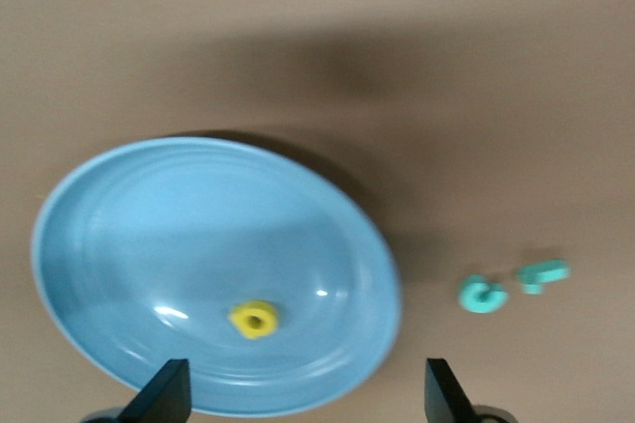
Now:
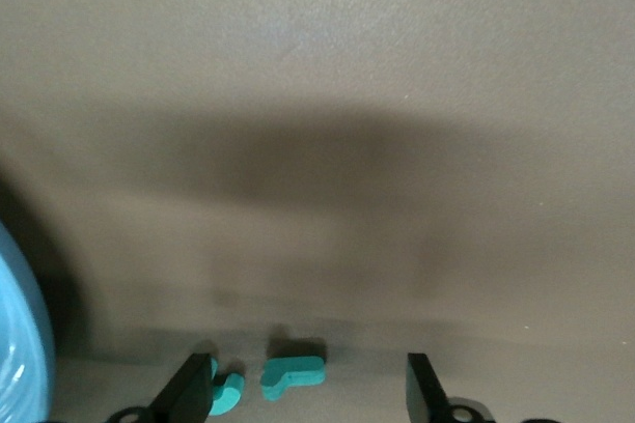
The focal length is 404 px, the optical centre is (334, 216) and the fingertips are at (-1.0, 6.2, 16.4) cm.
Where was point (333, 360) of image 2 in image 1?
[571, 258]
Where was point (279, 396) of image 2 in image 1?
[540, 290]
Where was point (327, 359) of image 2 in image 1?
[566, 259]
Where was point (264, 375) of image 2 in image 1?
[520, 278]
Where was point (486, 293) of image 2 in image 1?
out of view
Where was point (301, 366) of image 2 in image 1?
[547, 268]
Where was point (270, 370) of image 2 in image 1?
[523, 274]
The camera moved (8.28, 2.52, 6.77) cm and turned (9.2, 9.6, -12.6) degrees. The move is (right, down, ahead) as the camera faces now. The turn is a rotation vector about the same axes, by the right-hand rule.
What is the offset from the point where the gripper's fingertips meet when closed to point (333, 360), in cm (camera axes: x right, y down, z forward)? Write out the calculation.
Match in image 1: (571, 258)
Lens distortion: small
Corrected for the turn = (571, 258) rotated by (-9.2, -9.6, 12.6) degrees = (474, 361)
Disparity in x = 474 - 333 = 141 px
Pixels from centre = 474 - 334 = 140 px
Depth = (focal length * move right - pixels from centre * move ahead) / disparity = (404 * 8.28 - 140 * 6.77) / 141 = (3345.12 - 947.8) / 141 = 2397.32 / 141 = 17.0 cm
Right of the camera = (x - centre x) * depth / focal length = (333 - 334) * 17.0 / 404 = 0.0 cm
Down from the camera = (y - centre y) * depth / focal length = (360 - 216) * 17.0 / 404 = 6.1 cm
From the fingertips = (right, down, depth) - fingertips = (0.0, 6.1, 17.0) - (-1.0, 6.2, 16.4) = (1.0, -0.1, 0.6) cm
Between the fingers? maybe
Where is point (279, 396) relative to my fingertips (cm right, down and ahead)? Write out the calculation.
Match in image 1: (540, 290)
Lens distortion: small
Corrected for the turn = (540, 290) rotated by (-9.2, -9.6, 12.6) degrees = (442, 388)
Disparity in x = 442 - 279 = 163 px
Pixels from centre = 442 - 334 = 108 px
Depth = (focal length * move right - pixels from centre * move ahead) / disparity = (404 * 8.28 - 108 * 6.77) / 163 = (3345.12 - 731.16) / 163 = 2613.96 / 163 = 16.0 cm
Right of the camera = (x - centre x) * depth / focal length = (279 - 334) * 16.0 / 404 = -2.2 cm
Down from the camera = (y - centre y) * depth / focal length = (396 - 216) * 16.0 / 404 = 7.1 cm
From the fingertips = (right, down, depth) - fingertips = (-2.2, 7.1, 16.0) - (-1.0, 6.2, 16.4) = (-1.2, 0.9, -0.4) cm
Between the fingers? yes
